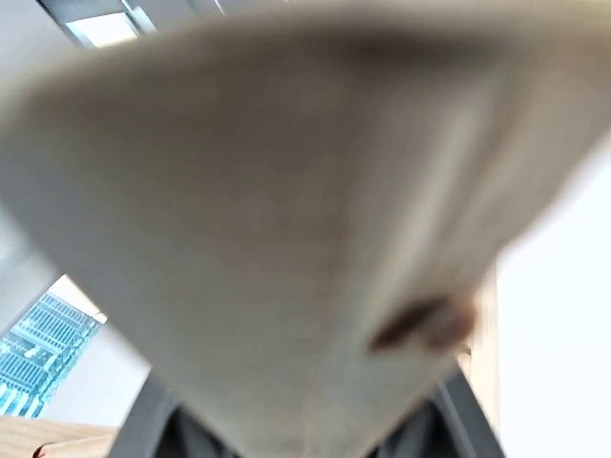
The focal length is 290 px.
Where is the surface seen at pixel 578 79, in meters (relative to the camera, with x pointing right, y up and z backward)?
(0.046, 0.028, -0.048)

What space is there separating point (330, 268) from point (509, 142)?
3.7cm

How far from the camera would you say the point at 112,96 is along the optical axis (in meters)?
0.047

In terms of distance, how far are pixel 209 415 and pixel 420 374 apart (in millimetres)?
44

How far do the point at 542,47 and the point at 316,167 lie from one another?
42mm

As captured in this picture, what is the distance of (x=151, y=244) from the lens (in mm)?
49

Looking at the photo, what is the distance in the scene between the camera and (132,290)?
52 millimetres

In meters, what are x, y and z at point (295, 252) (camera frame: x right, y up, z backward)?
(-0.002, -0.001, -0.049)

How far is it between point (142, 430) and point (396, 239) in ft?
0.184

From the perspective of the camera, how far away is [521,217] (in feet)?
0.186

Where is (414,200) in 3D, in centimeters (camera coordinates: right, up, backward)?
(1.8, 0.8, -4.8)

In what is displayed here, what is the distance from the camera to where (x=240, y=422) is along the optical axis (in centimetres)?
6.1

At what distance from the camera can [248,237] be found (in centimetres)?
4.8

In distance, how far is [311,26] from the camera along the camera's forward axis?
4.6cm

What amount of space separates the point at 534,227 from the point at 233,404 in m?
0.072

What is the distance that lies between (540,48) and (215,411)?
3.49 inches

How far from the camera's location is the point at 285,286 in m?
0.051

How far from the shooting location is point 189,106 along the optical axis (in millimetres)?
45
